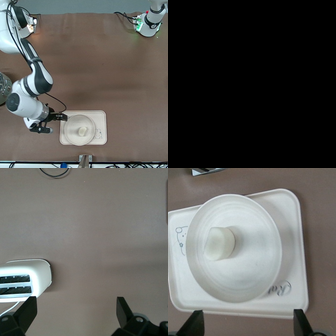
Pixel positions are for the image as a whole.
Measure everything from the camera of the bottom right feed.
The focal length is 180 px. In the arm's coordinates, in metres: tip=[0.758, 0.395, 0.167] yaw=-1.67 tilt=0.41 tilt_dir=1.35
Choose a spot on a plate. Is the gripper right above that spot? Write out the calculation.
Plate: at (259, 271)
Where the gripper would land: (291, 276)
Offset right in the image ≈ -0.060 m
Offset up in the image ≈ 0.005 m
Image right, in the arm's axes = (cos(yaw), sin(yaw)) = (cos(-1.67), sin(-1.67)) = (-0.099, -0.995)
Image up, in the arm's axes = (-sin(yaw), cos(yaw)) = (0.995, -0.099)
Move = offset right * image right + offset up * image up = -0.060 * (-0.099, -0.995) + 0.005 * (0.995, -0.099) = (0.011, 0.059) m
Target = tip + move = (0.758, 0.395) + (0.011, 0.059) = (0.769, 0.454) m
Length of the move = sqrt(0.011^2 + 0.059^2) = 0.060 m
Lined up (within 0.02 m)? 0.060 >= 0.02, so no
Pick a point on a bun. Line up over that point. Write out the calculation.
Bun: at (220, 243)
Where the gripper would land: (291, 276)
Offset right in the image ≈ -0.113 m
Offset up in the image ≈ 0.058 m
Image right, in the arm's axes = (cos(yaw), sin(yaw)) = (cos(-1.67), sin(-1.67)) = (-0.099, -0.995)
Image up, in the arm's axes = (-sin(yaw), cos(yaw)) = (0.995, -0.099)
Move = offset right * image right + offset up * image up = -0.113 * (-0.099, -0.995) + 0.058 * (0.995, -0.099) = (0.069, 0.107) m
Target = tip + move = (0.758, 0.395) + (0.069, 0.107) = (0.827, 0.502) m
Length of the move = sqrt(0.069^2 + 0.107^2) = 0.127 m
Lined up before moving (within 0.02 m)? 0.127 >= 0.02, so no
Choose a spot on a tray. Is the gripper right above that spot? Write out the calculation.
Tray: at (295, 228)
Where the gripper would land: (291, 276)
Offset right in the image ≈ 0.006 m
Offset up in the image ≈ 0.082 m
Image right, in the arm's axes = (cos(yaw), sin(yaw)) = (cos(-1.67), sin(-1.67)) = (-0.099, -0.995)
Image up, in the arm's axes = (-sin(yaw), cos(yaw)) = (0.995, -0.099)
Move = offset right * image right + offset up * image up = 0.006 * (-0.099, -0.995) + 0.082 * (0.995, -0.099) = (0.081, -0.014) m
Target = tip + move = (0.758, 0.395) + (0.081, -0.014) = (0.839, 0.381) m
Length of the move = sqrt(0.081^2 + (-0.014)^2) = 0.082 m
Lined up (within 0.02 m)? 0.082 >= 0.02, so no
